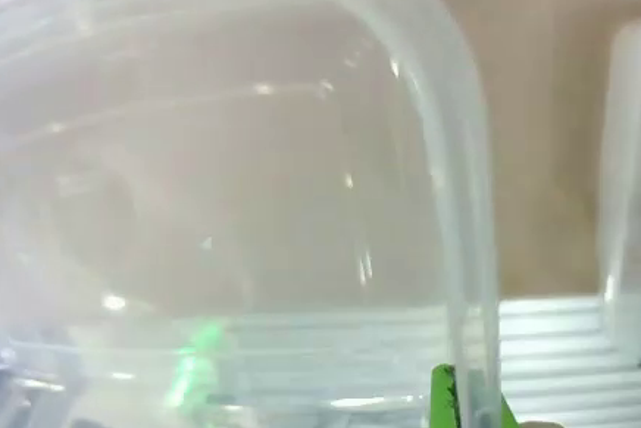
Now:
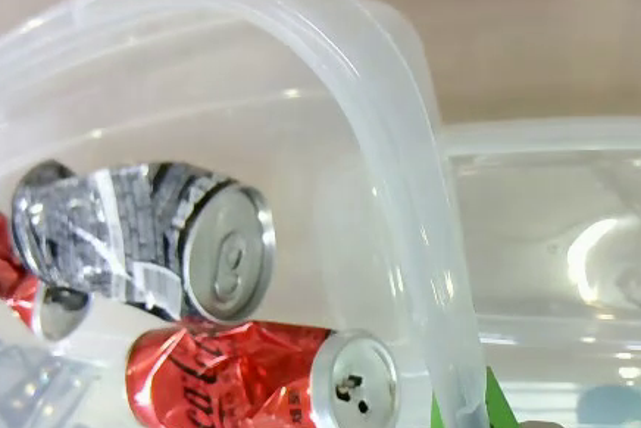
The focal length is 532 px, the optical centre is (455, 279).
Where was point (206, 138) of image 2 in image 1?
[399, 12]
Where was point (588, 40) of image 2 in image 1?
out of view
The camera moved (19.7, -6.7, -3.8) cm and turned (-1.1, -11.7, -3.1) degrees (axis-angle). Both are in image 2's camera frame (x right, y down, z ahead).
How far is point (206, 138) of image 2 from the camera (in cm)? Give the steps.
Same point in image 1: (399, 12)
Lens distortion: too large to triangulate
Depth by eye: about 31.4 cm
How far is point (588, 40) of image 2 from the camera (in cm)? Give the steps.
Same point in image 1: out of view, so can't triangulate
Depth by eye: about 26.5 cm
